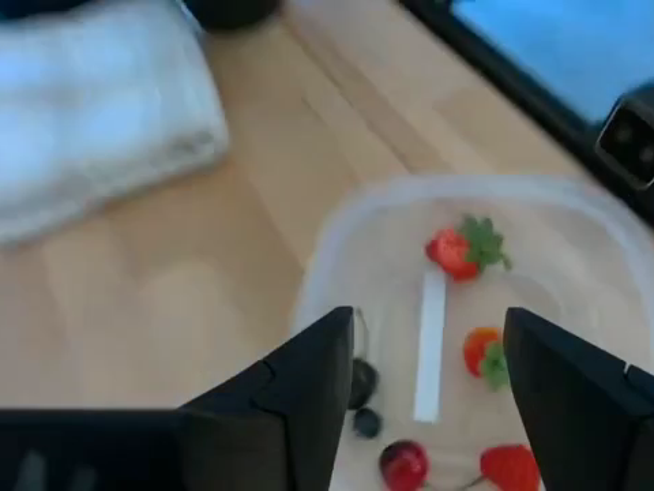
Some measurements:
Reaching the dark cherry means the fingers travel 1 cm to the left, 10 cm down and 6 cm forward.
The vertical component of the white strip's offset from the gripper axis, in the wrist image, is 7 cm down.
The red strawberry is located 13 cm from the end effector's fingertips.
